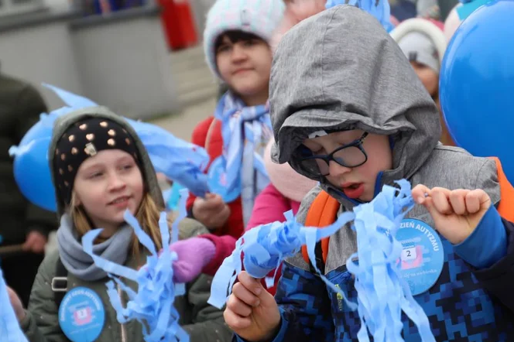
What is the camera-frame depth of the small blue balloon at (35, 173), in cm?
434.4
